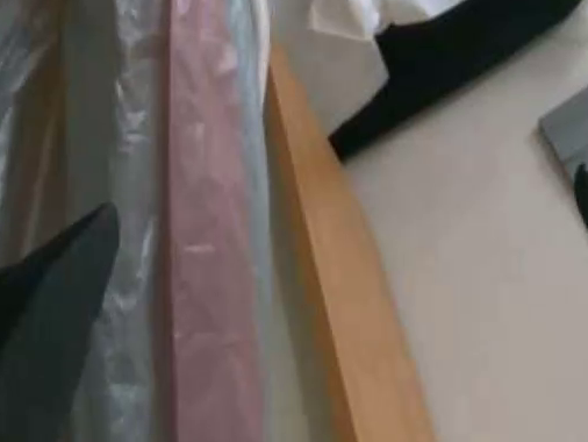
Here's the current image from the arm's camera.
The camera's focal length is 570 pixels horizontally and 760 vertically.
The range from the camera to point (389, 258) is 0.761 m.
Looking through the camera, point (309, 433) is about 0.351 m away.
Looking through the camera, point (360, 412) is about 0.345 m away.
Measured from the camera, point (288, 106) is 0.491 m away.
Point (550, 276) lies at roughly 0.659 m from the camera.
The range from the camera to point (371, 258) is 0.658 m.
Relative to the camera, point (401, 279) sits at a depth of 0.744 m.
